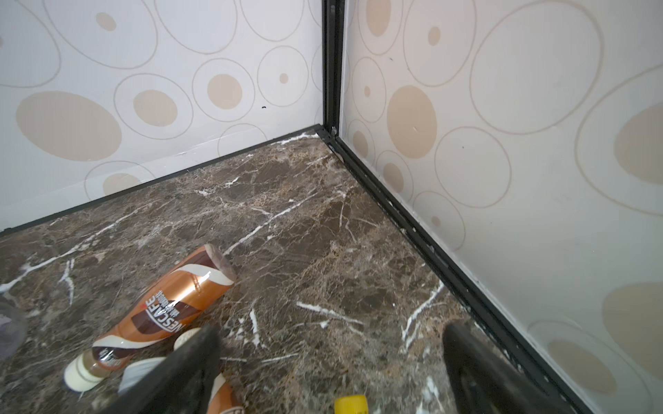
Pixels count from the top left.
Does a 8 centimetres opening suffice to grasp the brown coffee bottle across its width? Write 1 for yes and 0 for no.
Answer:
1
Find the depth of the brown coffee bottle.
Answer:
23.7 centimetres.
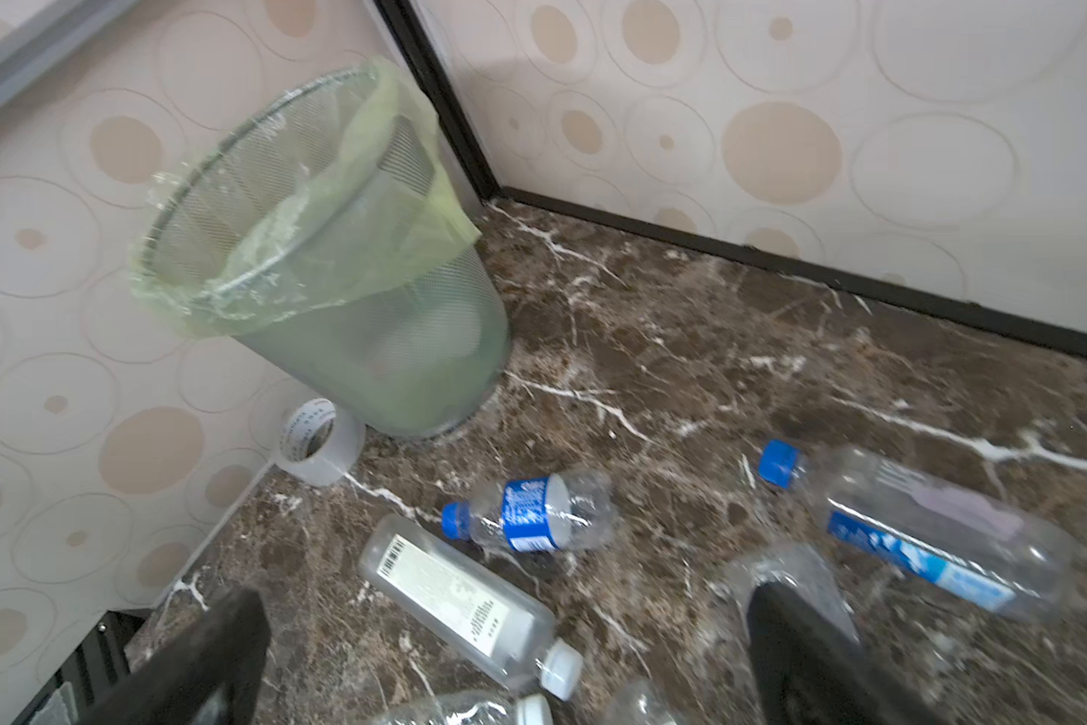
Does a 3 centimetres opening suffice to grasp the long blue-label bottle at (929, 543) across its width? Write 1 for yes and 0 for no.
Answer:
0
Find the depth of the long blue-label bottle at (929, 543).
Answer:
30.4 centimetres.
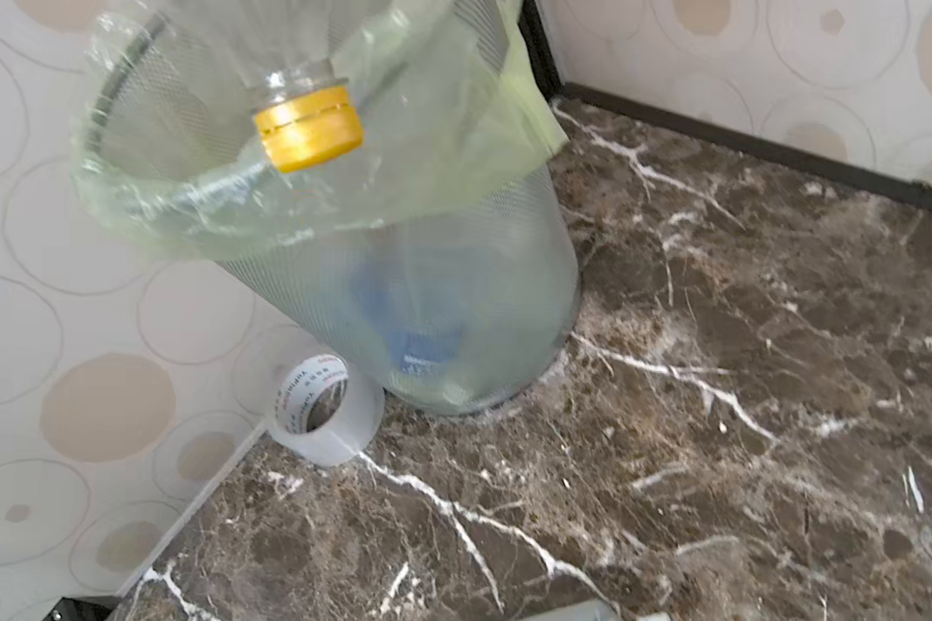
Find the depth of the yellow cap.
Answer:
17.7 centimetres.
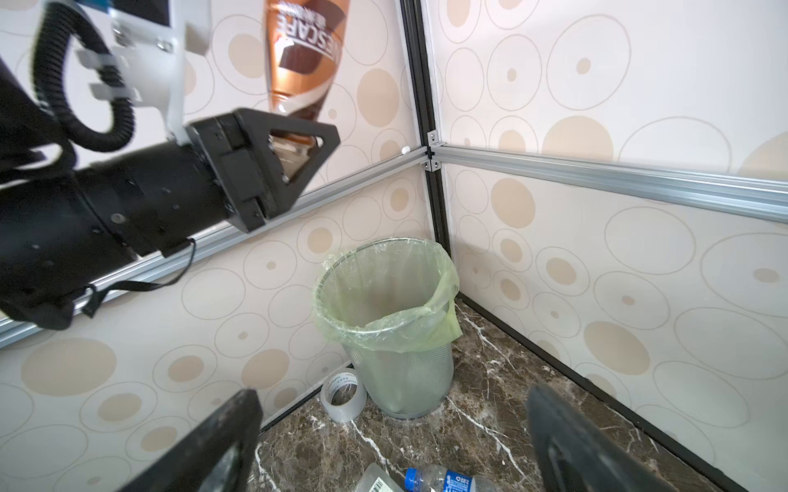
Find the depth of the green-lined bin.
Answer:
50.4 centimetres.
